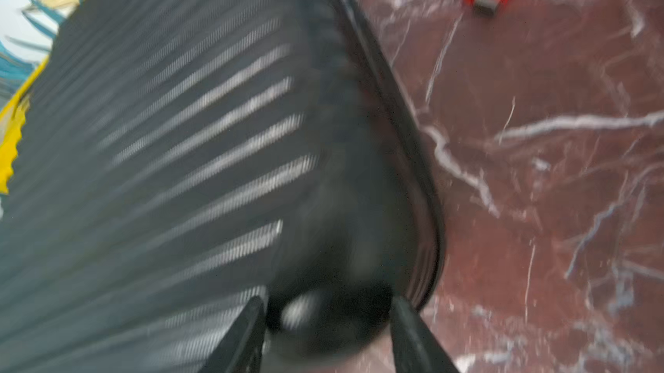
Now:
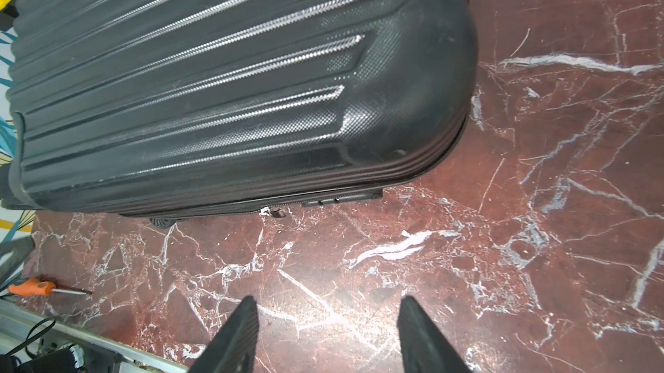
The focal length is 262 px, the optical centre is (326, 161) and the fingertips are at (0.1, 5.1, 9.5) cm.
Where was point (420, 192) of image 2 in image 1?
[447, 303]
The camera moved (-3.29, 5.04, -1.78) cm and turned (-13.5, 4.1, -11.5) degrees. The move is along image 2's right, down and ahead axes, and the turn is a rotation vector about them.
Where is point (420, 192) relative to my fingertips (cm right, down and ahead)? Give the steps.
Same point in image 1: (447, 303)
Lens distortion: small, but non-square pixels can throw off triangulation
Depth ≈ 30.2 cm
Right of the camera ≈ 10.8 cm
Down from the camera ≈ 3.4 cm
From the fingertips = (right, down, depth) - fingertips = (10.8, 3.4, 30.2) - (0.1, 5.1, 9.5) = (10.7, -1.7, 20.7) cm
Would the fingertips close on that exact spot? no
